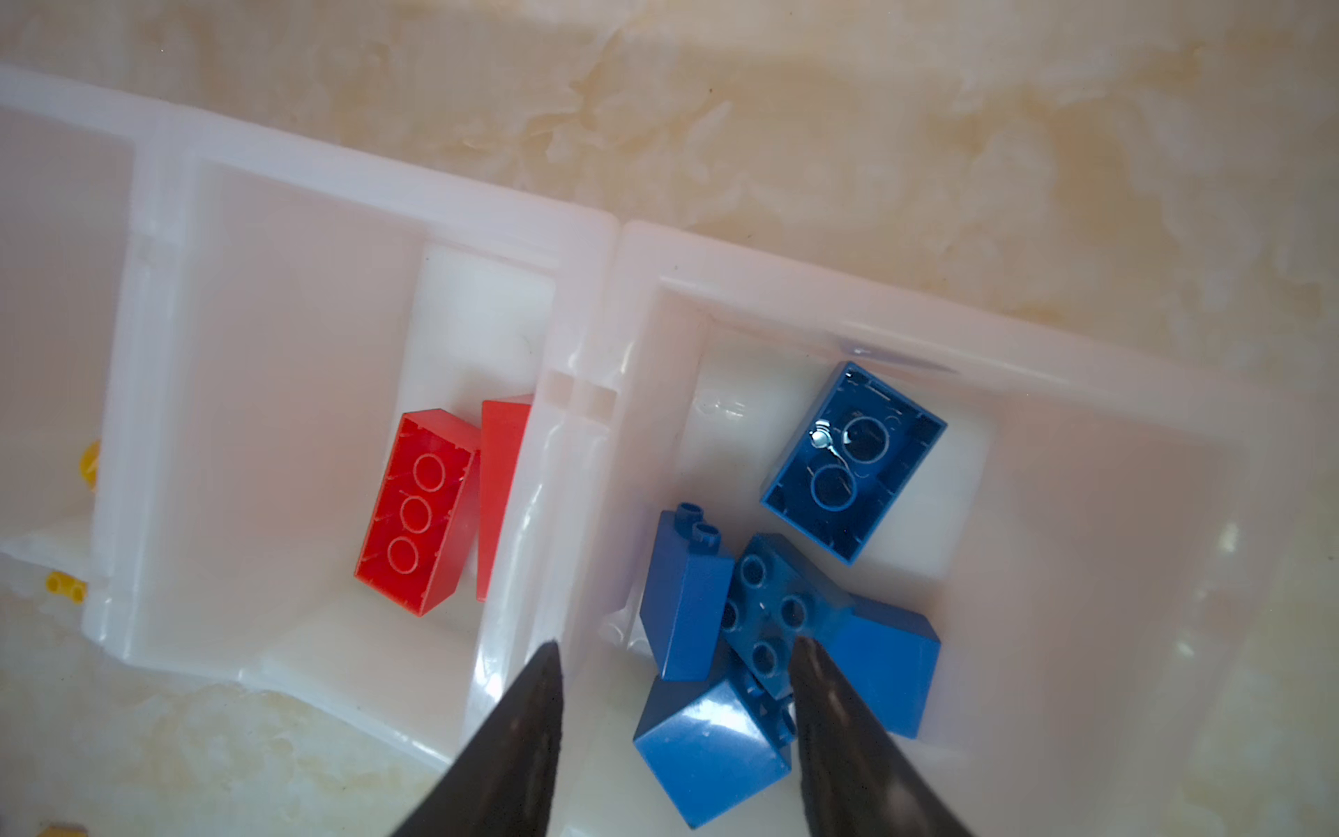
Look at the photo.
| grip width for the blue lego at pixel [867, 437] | 3.3 centimeters |
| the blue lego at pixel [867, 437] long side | 4.8 centimeters |
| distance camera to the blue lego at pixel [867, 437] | 14.1 centimeters |
